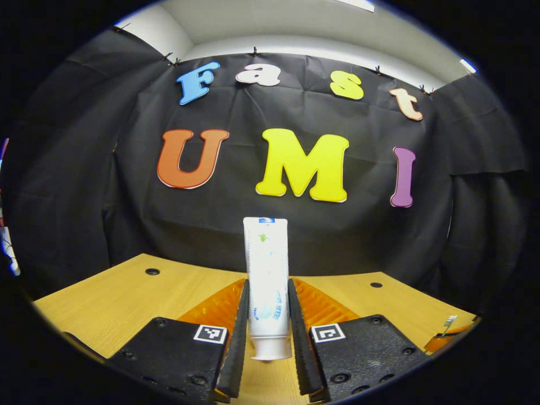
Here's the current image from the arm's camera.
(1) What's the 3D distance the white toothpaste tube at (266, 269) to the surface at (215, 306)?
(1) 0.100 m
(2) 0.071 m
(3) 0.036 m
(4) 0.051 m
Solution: 4
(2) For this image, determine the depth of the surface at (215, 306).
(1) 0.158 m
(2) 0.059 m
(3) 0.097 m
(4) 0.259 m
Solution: 3
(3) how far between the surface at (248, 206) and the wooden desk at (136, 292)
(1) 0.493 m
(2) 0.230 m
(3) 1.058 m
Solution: 1
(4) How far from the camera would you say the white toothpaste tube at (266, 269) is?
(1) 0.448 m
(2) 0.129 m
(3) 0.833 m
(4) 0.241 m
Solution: 2
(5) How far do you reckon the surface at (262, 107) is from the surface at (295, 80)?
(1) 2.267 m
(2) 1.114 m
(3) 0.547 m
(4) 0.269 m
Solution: 4
